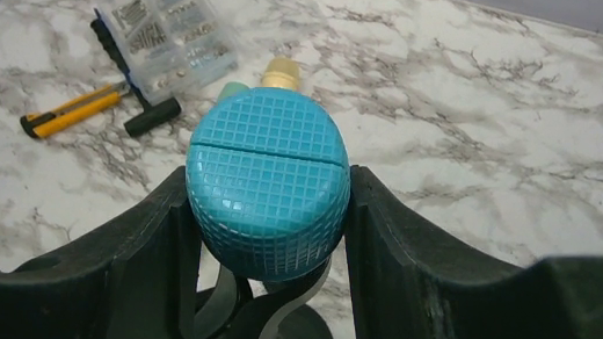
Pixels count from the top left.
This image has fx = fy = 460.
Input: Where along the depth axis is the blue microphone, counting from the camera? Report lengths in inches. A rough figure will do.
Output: 4in
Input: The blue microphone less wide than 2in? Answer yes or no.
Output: yes
